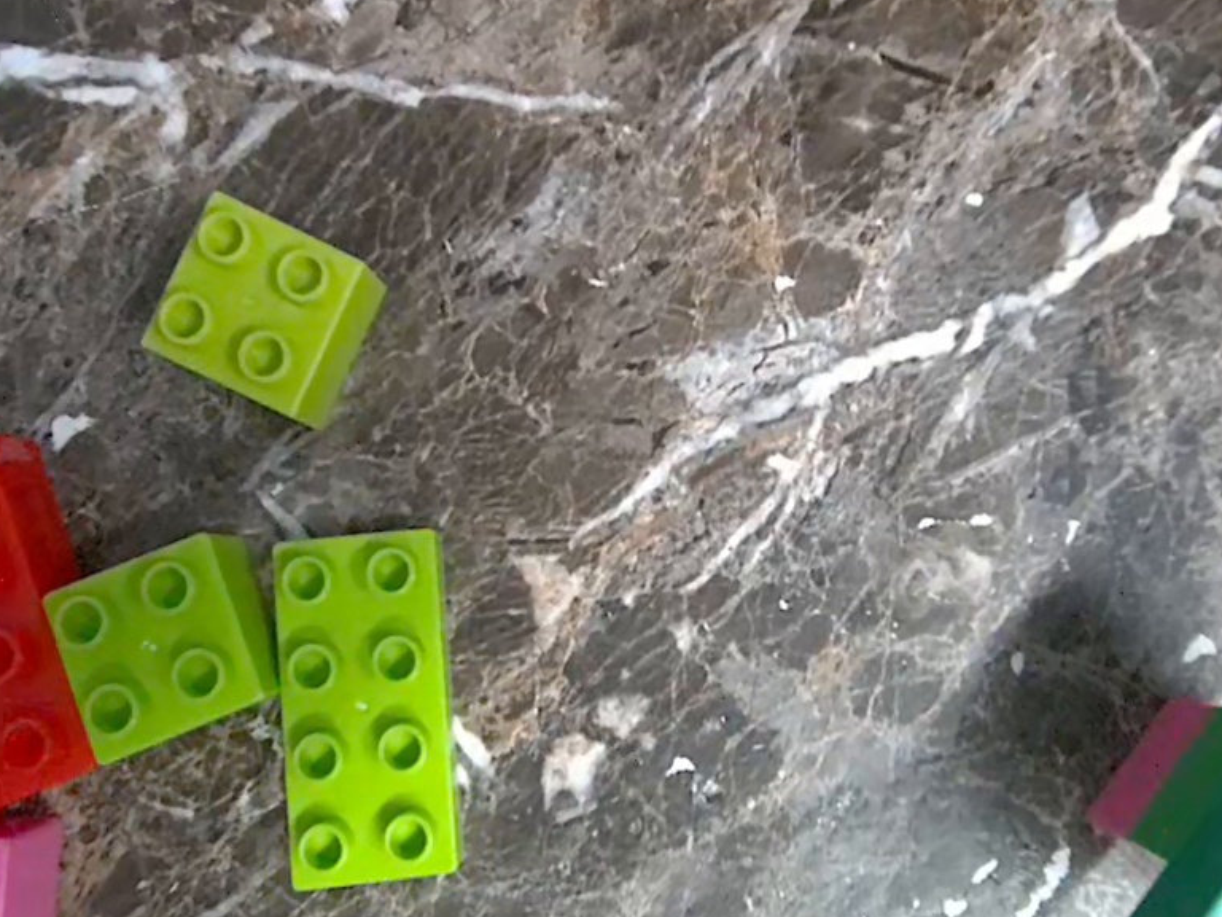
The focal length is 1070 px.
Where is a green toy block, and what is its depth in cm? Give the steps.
Location: (263, 314)
Opposite edges: (230, 389), (302, 235)
Size in the image = √((302 − 230)² + (389 − 235)²) = 170 px
Real size ≈ 3.1 cm
Distance = focal length × real size / size in the image = 1070 × 3.1 / 170 = 19.5 cm
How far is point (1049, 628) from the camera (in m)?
0.232
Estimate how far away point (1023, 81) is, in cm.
24.0
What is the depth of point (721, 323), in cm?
23.1
